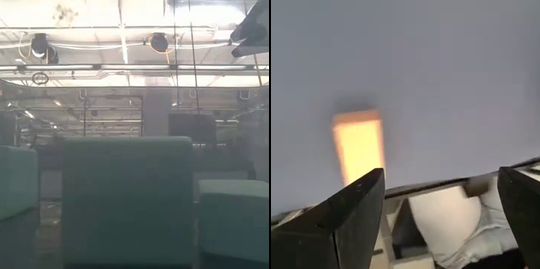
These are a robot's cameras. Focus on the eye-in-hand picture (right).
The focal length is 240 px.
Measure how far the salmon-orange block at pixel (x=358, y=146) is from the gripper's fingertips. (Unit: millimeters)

83mm.

